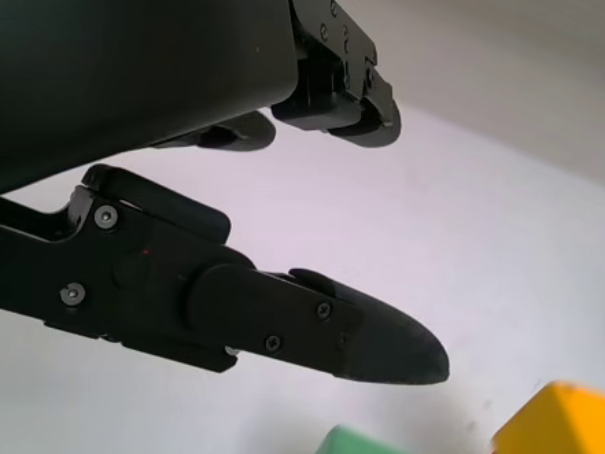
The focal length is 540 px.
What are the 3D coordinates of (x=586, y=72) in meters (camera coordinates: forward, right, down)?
(0.578, 0.292, -0.161)

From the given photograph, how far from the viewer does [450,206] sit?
0.479m

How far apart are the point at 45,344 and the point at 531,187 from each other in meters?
0.471

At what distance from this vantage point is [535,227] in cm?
50.4

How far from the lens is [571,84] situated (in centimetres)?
58.7

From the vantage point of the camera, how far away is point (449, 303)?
0.389 metres

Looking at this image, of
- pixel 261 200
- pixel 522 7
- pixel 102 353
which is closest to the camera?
pixel 102 353

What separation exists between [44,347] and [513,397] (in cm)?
27.6

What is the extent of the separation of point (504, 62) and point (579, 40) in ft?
0.231

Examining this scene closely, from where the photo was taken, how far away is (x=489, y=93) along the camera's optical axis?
0.594m

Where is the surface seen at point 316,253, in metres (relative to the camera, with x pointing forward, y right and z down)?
(0.376, 0.009, 0.018)

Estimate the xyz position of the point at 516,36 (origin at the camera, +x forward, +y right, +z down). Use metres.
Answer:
(0.554, 0.213, -0.192)

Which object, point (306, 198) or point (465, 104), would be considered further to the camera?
point (465, 104)

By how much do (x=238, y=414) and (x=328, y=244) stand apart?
151mm

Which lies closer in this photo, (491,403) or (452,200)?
(491,403)

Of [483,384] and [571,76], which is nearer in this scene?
[483,384]

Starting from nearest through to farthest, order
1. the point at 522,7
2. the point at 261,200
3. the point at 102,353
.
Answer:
the point at 102,353, the point at 261,200, the point at 522,7

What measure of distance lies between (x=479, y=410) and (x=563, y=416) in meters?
0.110

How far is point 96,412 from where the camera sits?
0.246 meters

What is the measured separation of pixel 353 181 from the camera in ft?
1.480

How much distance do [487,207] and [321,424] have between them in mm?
289

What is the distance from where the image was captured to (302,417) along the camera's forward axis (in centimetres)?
28.4

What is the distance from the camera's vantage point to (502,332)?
387mm
